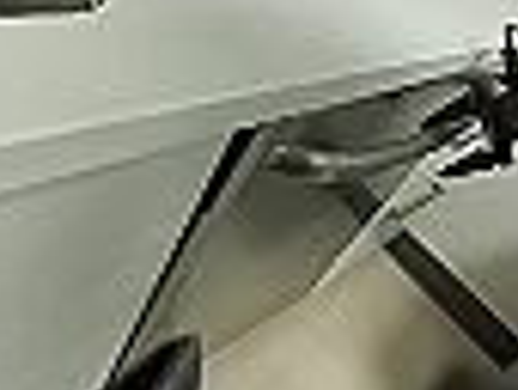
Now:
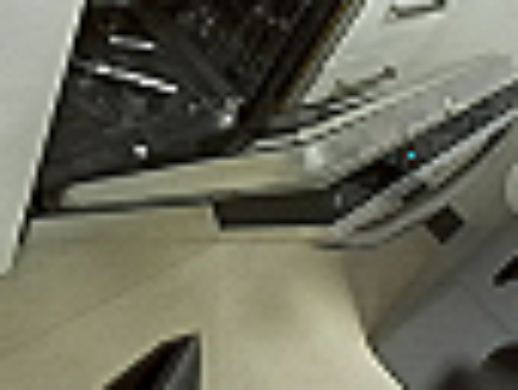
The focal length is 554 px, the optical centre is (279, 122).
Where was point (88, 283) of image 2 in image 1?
hidden
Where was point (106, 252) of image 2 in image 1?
hidden
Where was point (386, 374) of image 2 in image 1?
out of view
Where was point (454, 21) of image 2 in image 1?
hidden
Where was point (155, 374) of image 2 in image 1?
on the gripper
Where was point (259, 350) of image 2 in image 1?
out of view
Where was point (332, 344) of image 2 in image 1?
out of view
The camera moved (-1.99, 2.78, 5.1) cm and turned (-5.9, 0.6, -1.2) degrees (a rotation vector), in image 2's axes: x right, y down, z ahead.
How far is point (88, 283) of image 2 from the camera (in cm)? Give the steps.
In image 1: hidden, so can't triangulate
Depth by eye ≈ 114.2 cm
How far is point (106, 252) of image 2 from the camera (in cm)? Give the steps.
In image 1: hidden, so can't triangulate
Depth by eye ≈ 121.2 cm
